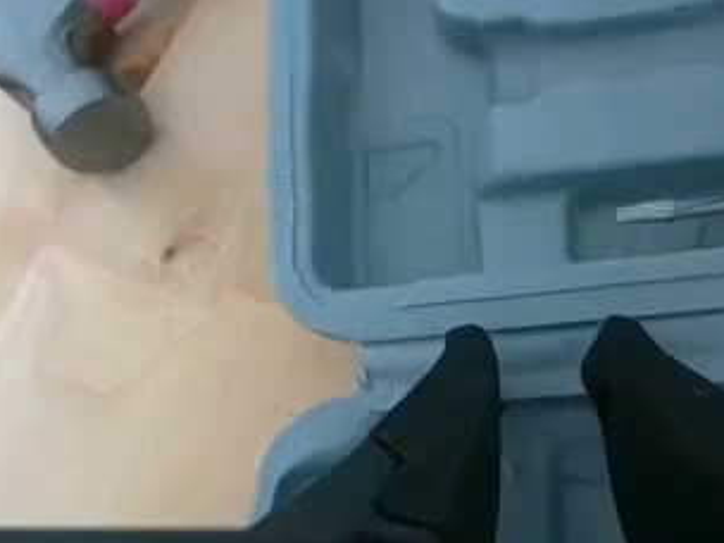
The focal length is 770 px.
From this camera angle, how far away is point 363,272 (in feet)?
0.461

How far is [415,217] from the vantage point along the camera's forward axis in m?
0.144

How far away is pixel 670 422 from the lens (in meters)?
0.076

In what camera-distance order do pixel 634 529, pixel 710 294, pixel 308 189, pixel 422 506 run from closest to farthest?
pixel 422 506
pixel 634 529
pixel 710 294
pixel 308 189

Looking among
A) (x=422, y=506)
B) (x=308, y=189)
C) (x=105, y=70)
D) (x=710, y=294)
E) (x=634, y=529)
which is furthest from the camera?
(x=105, y=70)

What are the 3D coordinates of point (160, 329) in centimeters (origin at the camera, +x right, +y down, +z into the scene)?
(-3.5, 1.0, 14.5)

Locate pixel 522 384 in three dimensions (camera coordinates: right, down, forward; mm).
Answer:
(24, 17, 115)

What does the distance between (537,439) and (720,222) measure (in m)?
0.050

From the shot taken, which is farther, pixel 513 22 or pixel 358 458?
pixel 513 22

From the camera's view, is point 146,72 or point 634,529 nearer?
point 634,529

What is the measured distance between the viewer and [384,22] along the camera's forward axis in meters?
0.158

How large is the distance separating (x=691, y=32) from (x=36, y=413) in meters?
0.137

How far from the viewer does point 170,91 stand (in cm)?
16.2

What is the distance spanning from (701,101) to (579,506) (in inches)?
2.81

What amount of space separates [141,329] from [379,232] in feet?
0.149

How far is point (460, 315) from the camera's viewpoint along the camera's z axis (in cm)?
12.0

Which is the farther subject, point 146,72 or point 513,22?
point 146,72

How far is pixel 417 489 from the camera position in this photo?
64 mm

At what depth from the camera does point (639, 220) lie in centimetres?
13.0

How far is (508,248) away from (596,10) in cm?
4.8

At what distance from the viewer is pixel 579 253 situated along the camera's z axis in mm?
132

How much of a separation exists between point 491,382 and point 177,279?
7.6 cm

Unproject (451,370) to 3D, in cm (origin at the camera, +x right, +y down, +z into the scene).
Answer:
(1.1, 1.2, 9.2)
